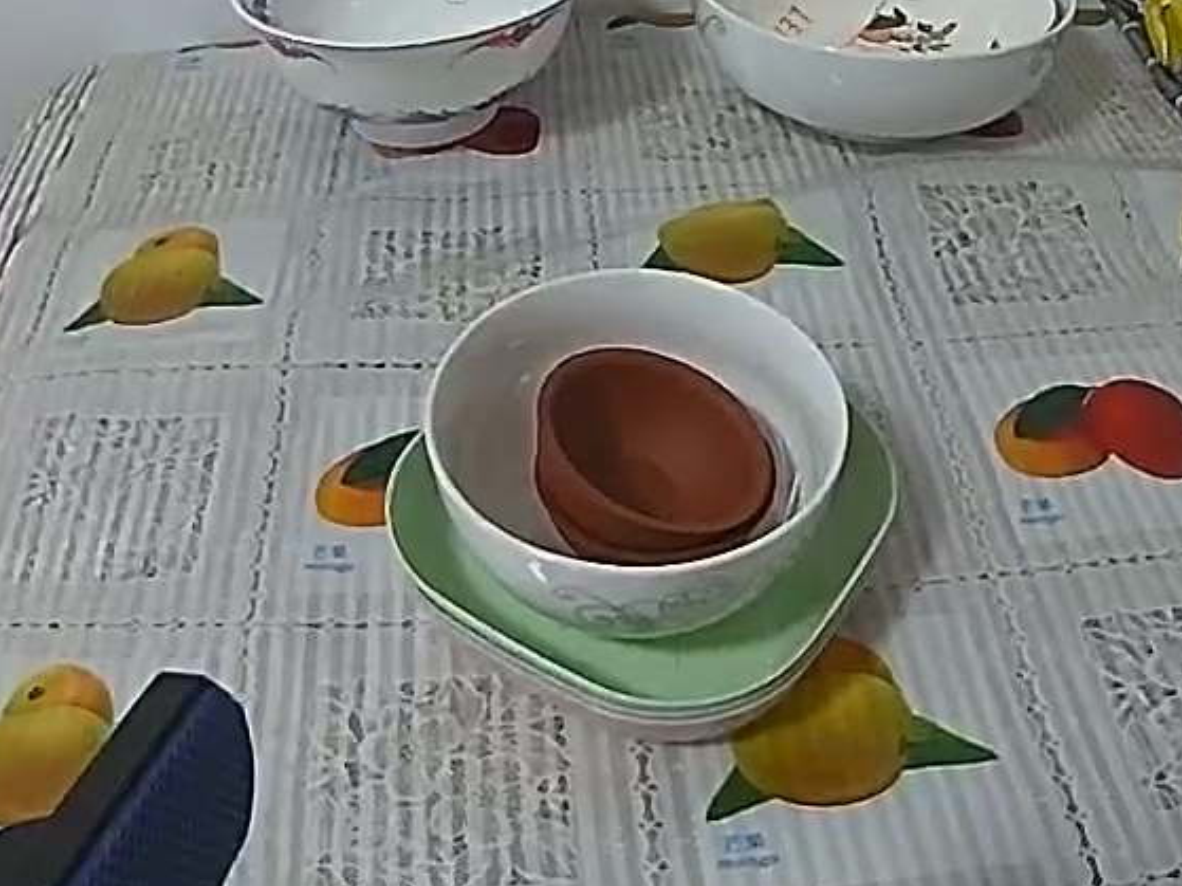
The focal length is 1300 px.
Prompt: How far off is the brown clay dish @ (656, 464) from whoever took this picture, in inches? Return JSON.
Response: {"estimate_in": 15.2}

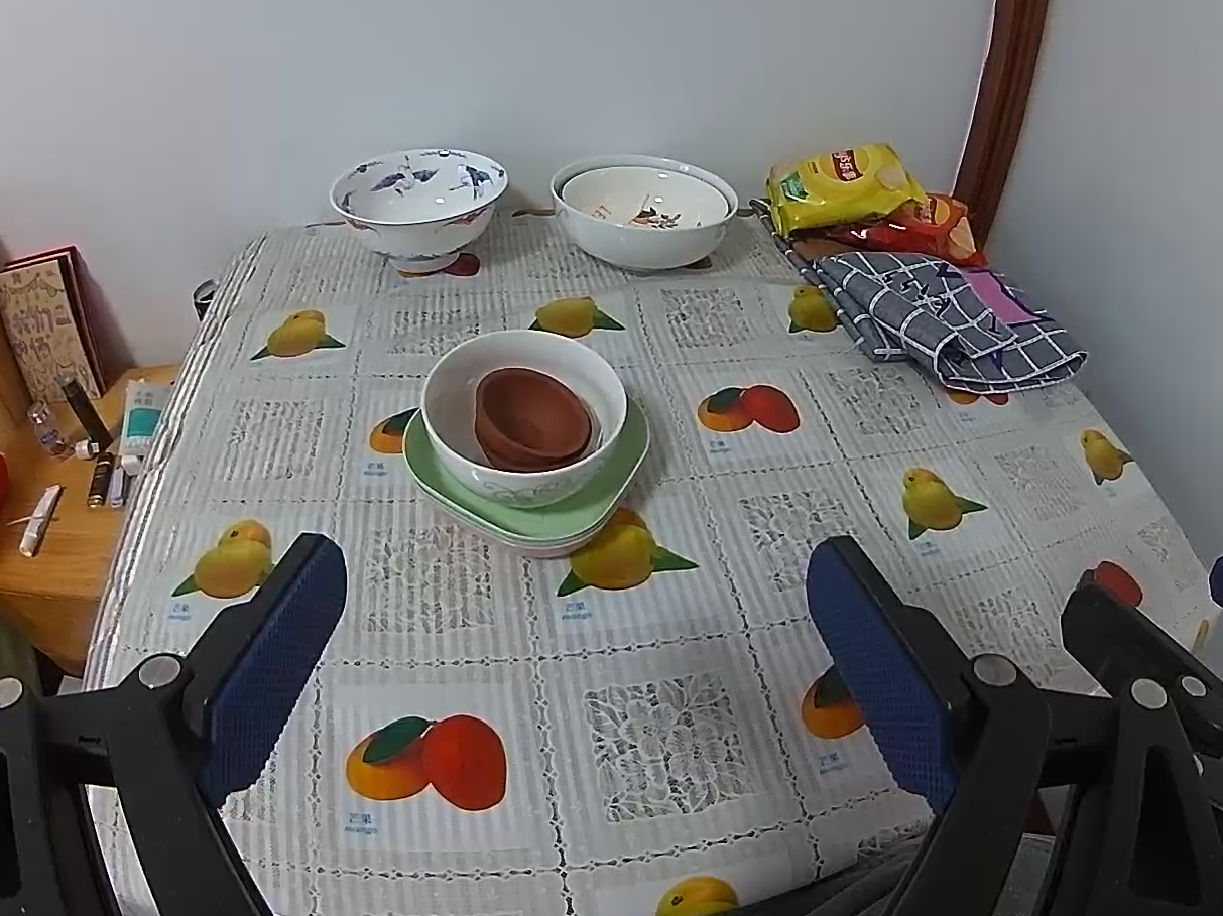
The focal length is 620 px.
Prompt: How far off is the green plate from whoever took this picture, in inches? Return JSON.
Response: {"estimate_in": 13.7}

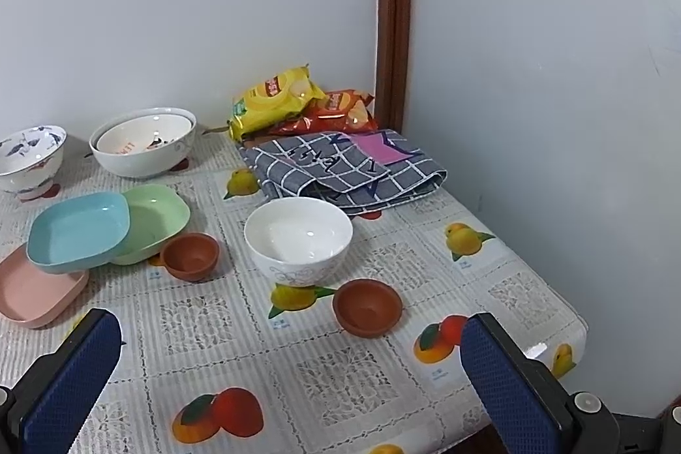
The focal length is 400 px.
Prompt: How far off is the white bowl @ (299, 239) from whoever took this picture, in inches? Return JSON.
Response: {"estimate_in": 19.7}

